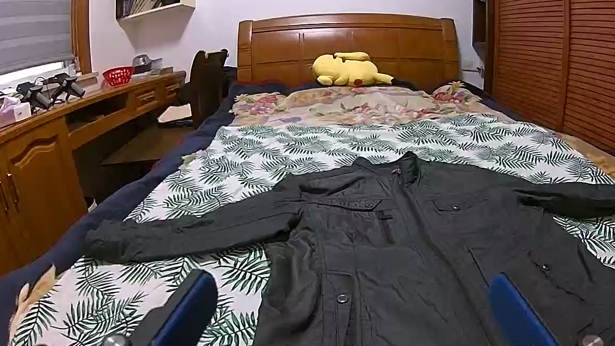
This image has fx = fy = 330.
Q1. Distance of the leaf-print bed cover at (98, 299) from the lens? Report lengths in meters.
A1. 0.352 meters.

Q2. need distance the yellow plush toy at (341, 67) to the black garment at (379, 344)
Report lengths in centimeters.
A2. 173.5 centimeters.

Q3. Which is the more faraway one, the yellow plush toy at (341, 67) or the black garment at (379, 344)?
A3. The yellow plush toy.

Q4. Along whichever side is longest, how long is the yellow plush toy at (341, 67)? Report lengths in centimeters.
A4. 38.4 centimeters.

